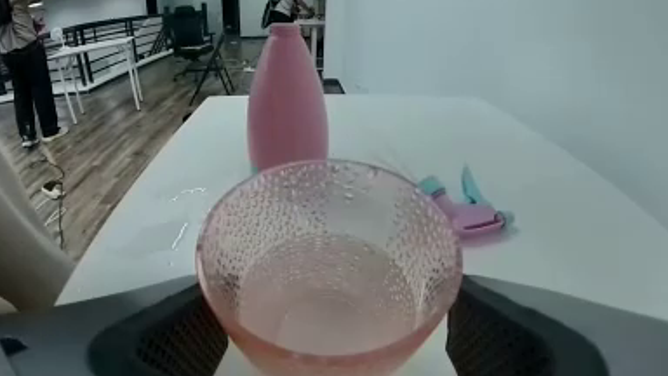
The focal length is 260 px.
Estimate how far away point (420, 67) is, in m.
1.034
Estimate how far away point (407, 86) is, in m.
1.166
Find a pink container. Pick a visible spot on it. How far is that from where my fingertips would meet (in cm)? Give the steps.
Where the fingertips would meet: at (319, 274), depth ~ 10.7 cm
Pink container: at (289, 129), depth ~ 24.3 cm
Forward = object depth - fingertip depth = 24.3 - 10.7 = 13.6 cm
Right of the fingertips ~ -3.6 cm
Down from the fingertips ~ -7.1 cm
Straight-line distance = sqrt(forward**2 + right**2 + down**2) = sqrt(13.6**2 + (-3.6)**2 + (-7.1)**2) = 15.8 cm
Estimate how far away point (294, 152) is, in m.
0.251
